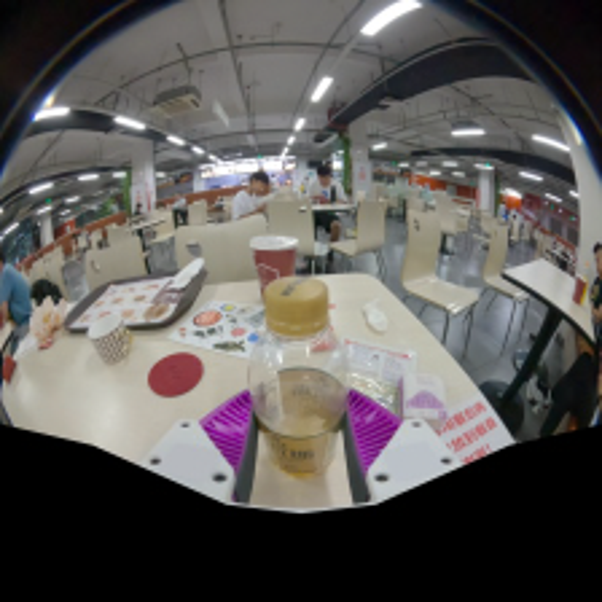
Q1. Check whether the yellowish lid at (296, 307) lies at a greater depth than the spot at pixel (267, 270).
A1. Nope.

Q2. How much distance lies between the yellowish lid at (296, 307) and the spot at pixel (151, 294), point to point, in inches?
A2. I get 22.2 inches.

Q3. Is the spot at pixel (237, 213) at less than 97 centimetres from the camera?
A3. Nope.

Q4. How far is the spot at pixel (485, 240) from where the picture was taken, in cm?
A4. Maybe 294.9 centimetres.

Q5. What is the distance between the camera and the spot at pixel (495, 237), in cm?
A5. About 120.7 centimetres from the camera.

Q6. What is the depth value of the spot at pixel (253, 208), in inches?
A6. About 89.4 inches.

